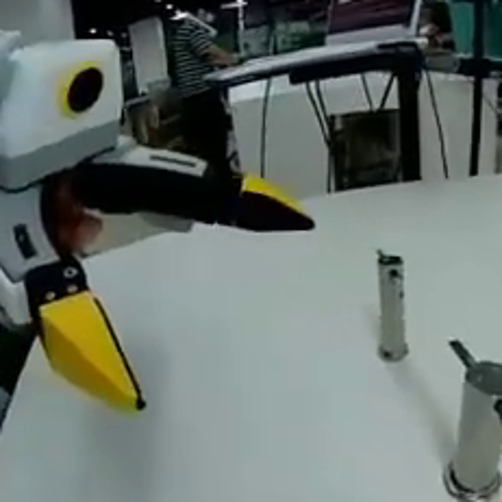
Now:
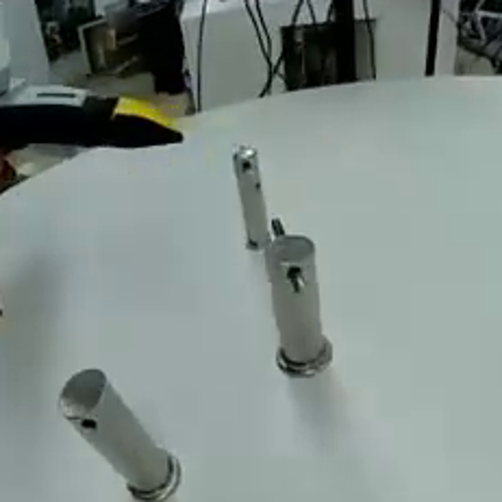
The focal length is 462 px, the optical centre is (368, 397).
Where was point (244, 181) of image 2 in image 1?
[388, 289]
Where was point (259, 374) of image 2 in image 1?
[427, 497]
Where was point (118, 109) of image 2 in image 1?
[245, 186]
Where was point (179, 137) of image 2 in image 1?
[309, 224]
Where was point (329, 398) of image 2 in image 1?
out of view
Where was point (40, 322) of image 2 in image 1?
[140, 418]
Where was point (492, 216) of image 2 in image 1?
out of view
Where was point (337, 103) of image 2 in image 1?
[427, 200]
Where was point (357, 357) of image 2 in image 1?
out of view
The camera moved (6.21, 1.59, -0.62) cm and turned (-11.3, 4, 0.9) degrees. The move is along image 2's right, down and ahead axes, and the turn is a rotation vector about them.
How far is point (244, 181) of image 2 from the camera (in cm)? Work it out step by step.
Match in image 1: (388, 289)
Lens distortion: too large to triangulate
Depth by eye ≈ 22.8 cm
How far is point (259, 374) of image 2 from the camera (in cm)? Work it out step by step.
Match in image 1: (427, 497)
Lens distortion: small
Corrected for the turn = (427, 497) rotated by (11.3, -4, -0.9) degrees = (394, 403)
Shift in x = 394 − 259 = 135 px
Pixels from centre = 394 − 368 = 26 px
Depth = (focal length × move right − pixels from centre × move ahead) ÷ shift = (462 × 6.21 − 26 × (-0.62)) ÷ 135 = (2869.02 − (-16.12)) ÷ 135 = 2885.14 ÷ 135 = 21.4 cm
